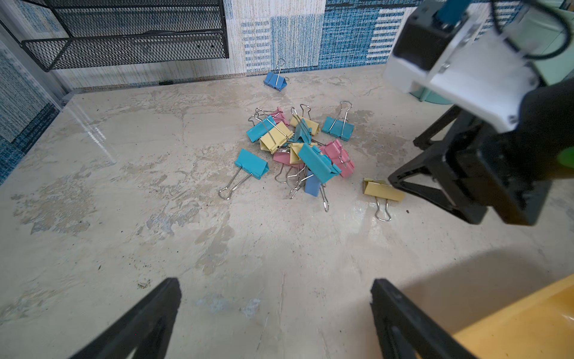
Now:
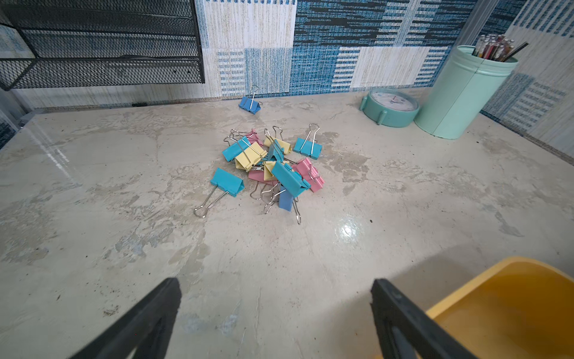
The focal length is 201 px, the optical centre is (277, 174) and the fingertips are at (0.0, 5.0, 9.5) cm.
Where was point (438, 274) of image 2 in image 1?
[486, 275]
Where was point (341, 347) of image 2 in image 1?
[367, 343]
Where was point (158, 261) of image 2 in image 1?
[186, 241]
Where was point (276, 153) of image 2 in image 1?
[303, 134]
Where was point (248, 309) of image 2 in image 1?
[271, 294]
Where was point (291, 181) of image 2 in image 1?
[319, 165]
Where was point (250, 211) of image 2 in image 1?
[275, 195]
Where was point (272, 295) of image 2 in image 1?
[296, 283]
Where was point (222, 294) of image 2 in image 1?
[246, 277]
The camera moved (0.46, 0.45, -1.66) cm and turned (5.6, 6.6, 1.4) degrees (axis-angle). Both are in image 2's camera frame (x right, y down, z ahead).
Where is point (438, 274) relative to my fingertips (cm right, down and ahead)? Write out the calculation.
Same point in image 1: (486, 275)
Lens distortion: small
Corrected for the turn = (486, 275) rotated by (-5.6, -6.6, -1.4) degrees = (454, 284)
Disparity in x = 454 - 438 = 16 px
Pixels from centre = 454 - 277 = 177 px
Depth = (focal length · move right - pixels from centre · move ahead) / disparity = (201 · 0.46 - 177 · (-1.66)) / 16 = (92.46 - (-293.82)) / 16 = 386.28 / 16 = 24.1 cm
Right of the camera ≈ 19.4 cm
Down from the camera ≈ 11.3 cm
From the fingertips = (right, down, depth) - fingertips = (19.4, 11.3, 24.1) - (0.0, 5.0, 9.5) = (19.4, 6.3, 14.6) cm
Between the fingers? no
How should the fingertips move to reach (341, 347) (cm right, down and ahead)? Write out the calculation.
Same point in image 1: (367, 343)
Lens distortion: small
Corrected for the turn = (367, 343) rotated by (-5.6, -6.6, -1.4) degrees = (352, 368)
Disparity in y = 368 - 347 = 21 px
Pixels from centre = 368 - 174 = 194 px
Depth = (focal length · move down - pixels from centre · move ahead) / disparity = (201 · 0.45 - 194 · (-1.66)) / 21 = (90.45 - (-322.04)) / 21 = 412.49 / 21 = 19.6 cm
Right of the camera ≈ 6.2 cm
Down from the camera ≈ 15.9 cm
From the fingertips = (right, down, depth) - fingertips = (6.2, 15.9, 19.6) - (0.0, 5.0, 9.5) = (6.2, 10.9, 10.1) cm
Between the fingers? no
